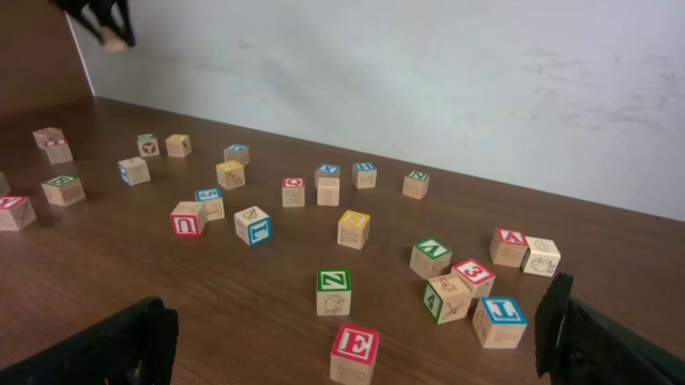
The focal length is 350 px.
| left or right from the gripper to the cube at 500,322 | right |
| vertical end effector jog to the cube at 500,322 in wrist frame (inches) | down: 5.7 |
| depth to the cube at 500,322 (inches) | 11.1 |
